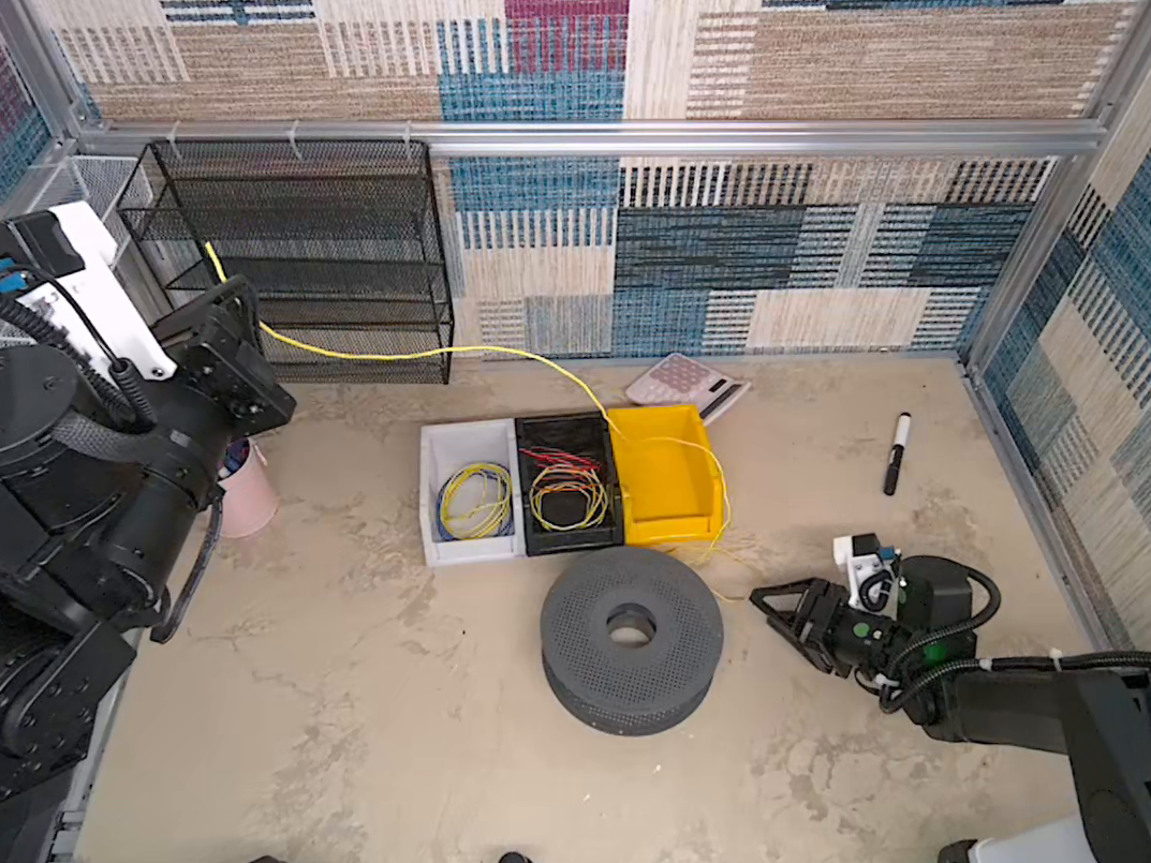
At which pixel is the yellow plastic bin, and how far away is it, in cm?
(660, 497), 106.7 cm
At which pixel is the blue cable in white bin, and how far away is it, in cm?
(475, 504), 101.0 cm
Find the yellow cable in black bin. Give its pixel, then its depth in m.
(596, 497), 1.033 m
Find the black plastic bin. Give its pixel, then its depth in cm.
(566, 464), 101.1 cm
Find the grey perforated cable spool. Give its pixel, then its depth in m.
(663, 679), 0.849 m
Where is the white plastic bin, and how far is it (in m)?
(470, 493), 1.057 m
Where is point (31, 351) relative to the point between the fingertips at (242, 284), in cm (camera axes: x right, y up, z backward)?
-1.5, -5.9, 17.3
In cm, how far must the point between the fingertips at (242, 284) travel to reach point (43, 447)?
21.8
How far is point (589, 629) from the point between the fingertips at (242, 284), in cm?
54.3
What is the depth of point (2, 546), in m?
0.30
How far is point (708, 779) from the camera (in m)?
0.85
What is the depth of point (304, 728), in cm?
88.0
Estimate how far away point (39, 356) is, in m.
0.32
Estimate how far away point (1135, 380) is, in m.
0.94
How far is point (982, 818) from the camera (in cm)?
82.3
